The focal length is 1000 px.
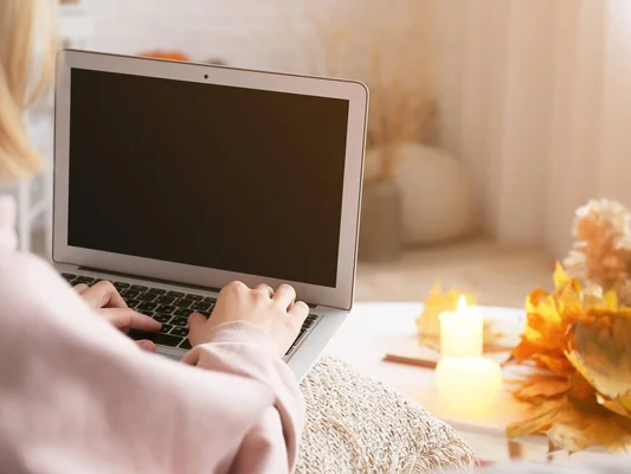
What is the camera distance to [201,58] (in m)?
3.35

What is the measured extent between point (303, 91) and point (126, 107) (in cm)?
22

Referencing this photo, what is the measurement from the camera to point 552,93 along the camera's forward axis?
312 cm

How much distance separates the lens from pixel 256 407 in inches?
25.6

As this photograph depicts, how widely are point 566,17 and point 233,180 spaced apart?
209cm

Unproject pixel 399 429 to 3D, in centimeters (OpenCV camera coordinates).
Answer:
(9, 20, 101)

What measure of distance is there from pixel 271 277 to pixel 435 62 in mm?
2289

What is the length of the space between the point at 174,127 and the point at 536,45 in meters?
2.18

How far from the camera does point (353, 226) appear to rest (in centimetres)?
109

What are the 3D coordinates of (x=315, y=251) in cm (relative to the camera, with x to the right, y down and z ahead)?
(0, 2, 111)

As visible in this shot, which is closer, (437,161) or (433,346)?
(433,346)

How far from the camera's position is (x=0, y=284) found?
0.54 m

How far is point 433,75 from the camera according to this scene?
329 cm

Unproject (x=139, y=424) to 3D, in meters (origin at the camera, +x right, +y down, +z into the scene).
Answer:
(-0.10, 0.11, 0.59)

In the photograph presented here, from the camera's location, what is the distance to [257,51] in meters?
3.35

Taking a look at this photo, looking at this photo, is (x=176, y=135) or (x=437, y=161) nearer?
(x=176, y=135)

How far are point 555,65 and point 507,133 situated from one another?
27 centimetres

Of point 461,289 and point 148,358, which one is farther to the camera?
point 461,289

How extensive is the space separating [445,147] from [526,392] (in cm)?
220

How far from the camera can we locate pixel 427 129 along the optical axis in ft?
11.1

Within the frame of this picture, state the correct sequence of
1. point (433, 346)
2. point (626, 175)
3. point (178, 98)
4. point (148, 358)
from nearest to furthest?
point (148, 358)
point (178, 98)
point (433, 346)
point (626, 175)

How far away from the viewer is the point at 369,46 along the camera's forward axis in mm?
3311

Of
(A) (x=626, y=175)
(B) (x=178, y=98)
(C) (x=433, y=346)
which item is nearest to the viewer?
(B) (x=178, y=98)
